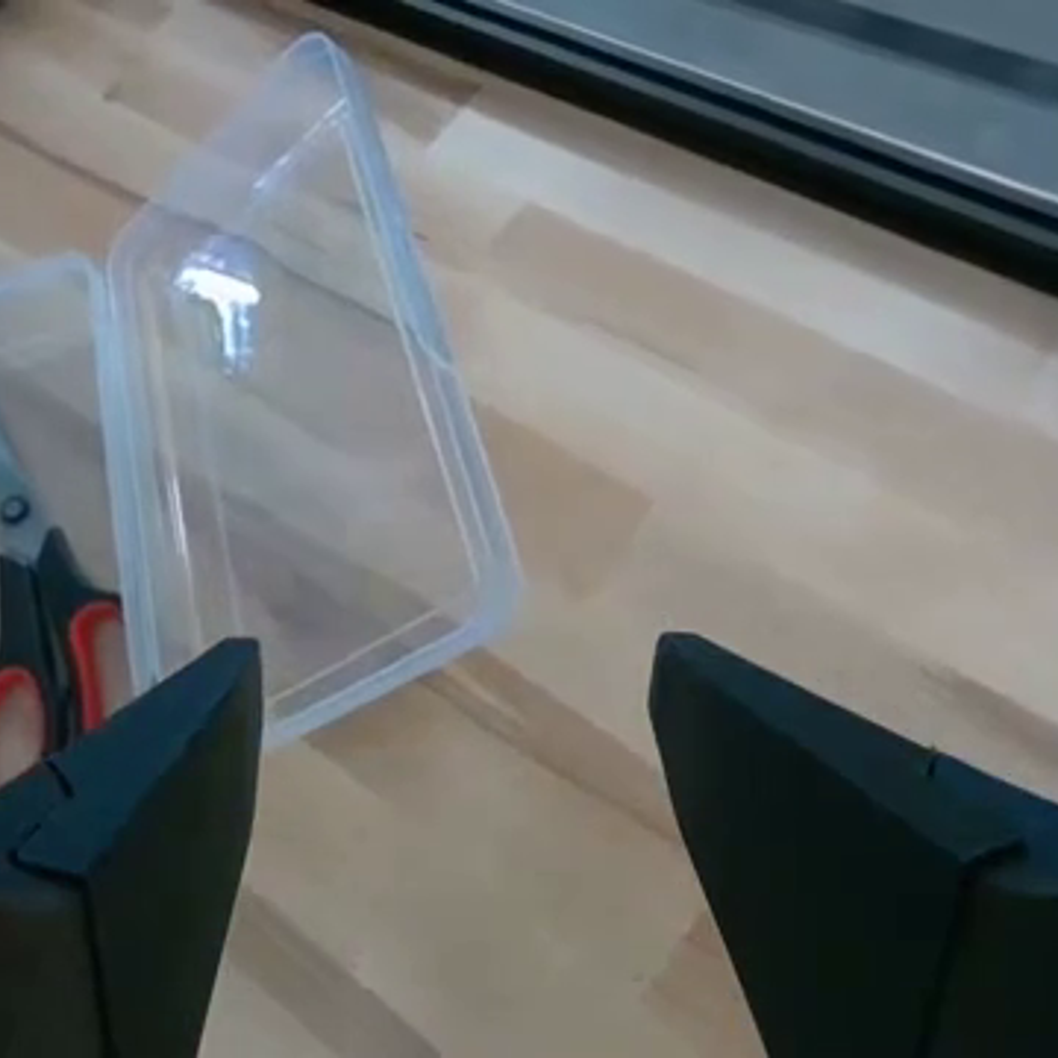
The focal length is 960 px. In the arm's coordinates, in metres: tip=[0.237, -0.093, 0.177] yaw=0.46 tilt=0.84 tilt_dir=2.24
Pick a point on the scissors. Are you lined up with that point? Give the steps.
Scissors: at (57, 606)
Going straight down, the gripper lands at: (571, 881)
Offset right in the image ≈ -0.169 m
Offset up in the image ≈ 0.091 m
Image right, in the arm's axes = (cos(yaw), sin(yaw)) = (cos(0.46), sin(0.46)) = (0.896, 0.444)
Image up, in the arm's axes = (-sin(yaw), cos(yaw)) = (-0.444, 0.896)
Move = offset right × image right + offset up × image up = -0.169 × (0.896, 0.444) + 0.091 × (-0.444, 0.896) = (-0.192, 0.006) m
Target = tip + move = (0.237, -0.093) + (-0.192, 0.006) = (0.045, -0.087) m
Distance to move = √((-0.192)² + 0.006²) = 0.192 m
Lined up (within 0.02 m)? 0.192 ≥ 0.02, so no
